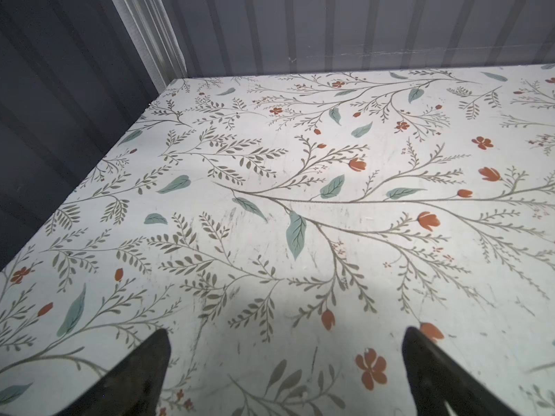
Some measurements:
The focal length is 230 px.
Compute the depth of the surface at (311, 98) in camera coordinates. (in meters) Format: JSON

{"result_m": 0.291}

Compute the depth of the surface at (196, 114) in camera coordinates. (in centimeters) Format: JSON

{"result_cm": 30.3}

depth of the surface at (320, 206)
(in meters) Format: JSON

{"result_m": 0.190}

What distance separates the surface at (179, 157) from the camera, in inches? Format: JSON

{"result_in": 10.0}

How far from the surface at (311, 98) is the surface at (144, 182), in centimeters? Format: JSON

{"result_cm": 21.1}

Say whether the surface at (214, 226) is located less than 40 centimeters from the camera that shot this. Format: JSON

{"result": true}

